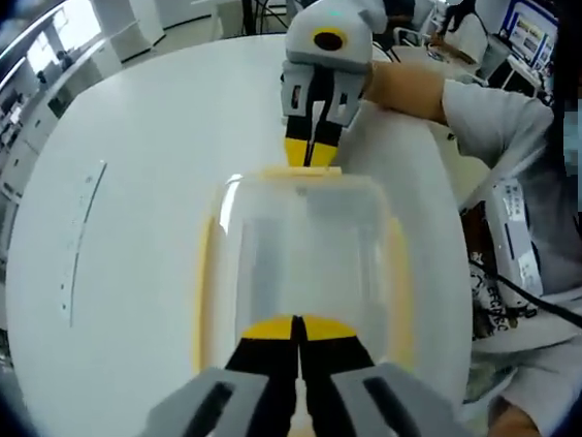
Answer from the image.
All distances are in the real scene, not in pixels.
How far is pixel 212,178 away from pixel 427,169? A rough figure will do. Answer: 30 centimeters.
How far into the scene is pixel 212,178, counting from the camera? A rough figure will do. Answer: 26 centimeters.
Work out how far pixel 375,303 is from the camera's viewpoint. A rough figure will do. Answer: 20 centimeters.
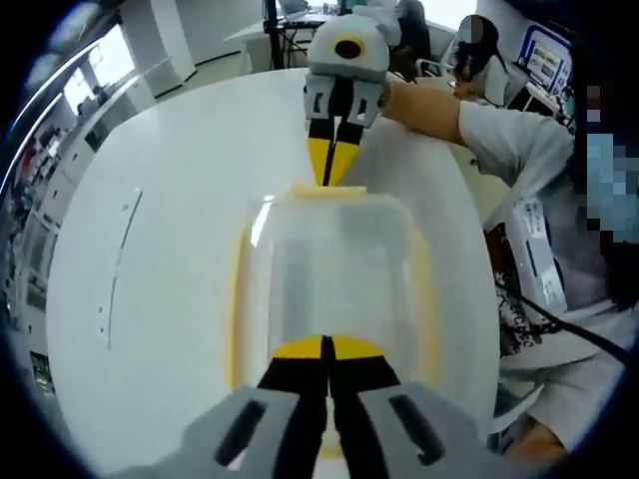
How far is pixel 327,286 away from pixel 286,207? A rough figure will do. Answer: 11 centimeters.
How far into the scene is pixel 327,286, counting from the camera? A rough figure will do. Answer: 21 centimeters.
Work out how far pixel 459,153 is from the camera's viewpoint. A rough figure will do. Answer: 126 centimeters.
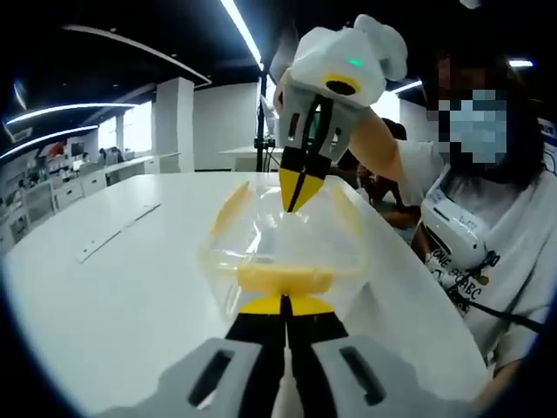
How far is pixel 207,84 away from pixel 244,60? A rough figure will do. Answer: 148 centimeters.
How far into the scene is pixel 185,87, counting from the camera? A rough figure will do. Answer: 325 centimeters.
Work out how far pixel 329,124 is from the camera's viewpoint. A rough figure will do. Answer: 16 centimeters.
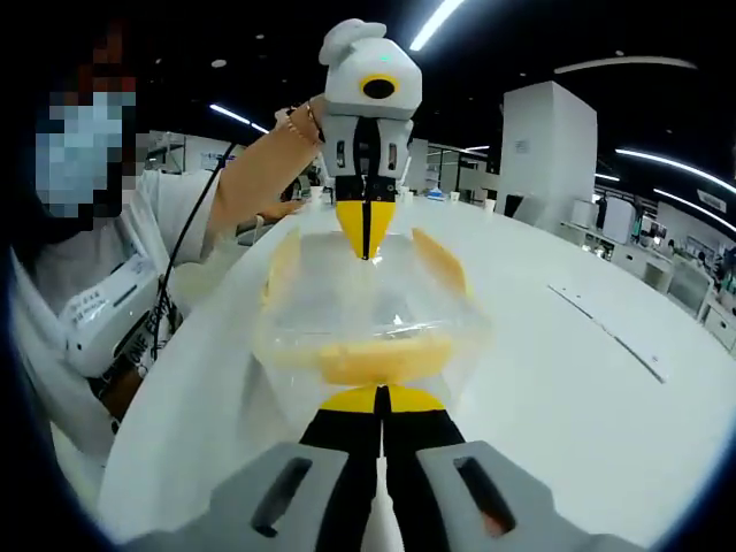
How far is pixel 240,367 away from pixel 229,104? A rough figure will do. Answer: 532 centimeters.
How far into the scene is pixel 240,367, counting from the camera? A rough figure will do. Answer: 18 centimeters.
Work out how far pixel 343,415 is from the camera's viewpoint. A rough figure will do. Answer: 8 centimeters.
